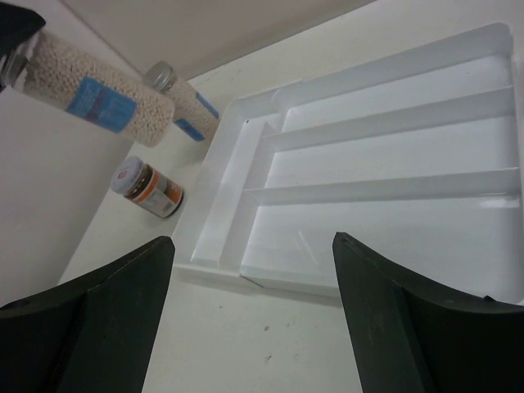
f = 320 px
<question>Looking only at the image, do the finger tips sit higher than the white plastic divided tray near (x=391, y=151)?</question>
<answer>No.</answer>
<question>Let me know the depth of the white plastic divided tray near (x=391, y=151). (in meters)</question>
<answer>About 0.331 meters.</answer>
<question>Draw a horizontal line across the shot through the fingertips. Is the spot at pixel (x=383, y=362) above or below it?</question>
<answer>Below.</answer>
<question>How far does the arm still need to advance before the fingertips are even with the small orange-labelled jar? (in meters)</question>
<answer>About 0.239 meters.</answer>
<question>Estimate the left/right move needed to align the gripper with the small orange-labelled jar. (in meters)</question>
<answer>0.175 meters left.</answer>
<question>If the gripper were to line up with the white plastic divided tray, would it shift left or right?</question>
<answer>Right.</answer>
